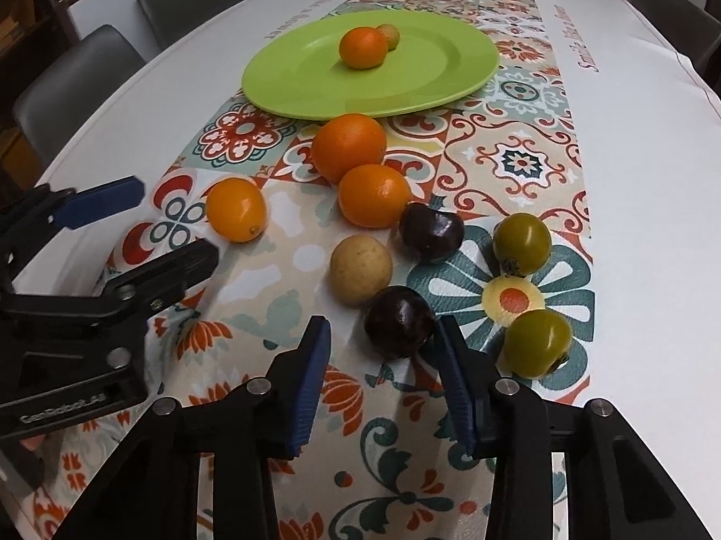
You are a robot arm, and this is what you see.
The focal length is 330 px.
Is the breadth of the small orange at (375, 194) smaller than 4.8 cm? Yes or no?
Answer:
Yes
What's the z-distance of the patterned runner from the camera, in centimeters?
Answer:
9.9
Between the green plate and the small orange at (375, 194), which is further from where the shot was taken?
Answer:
green plate
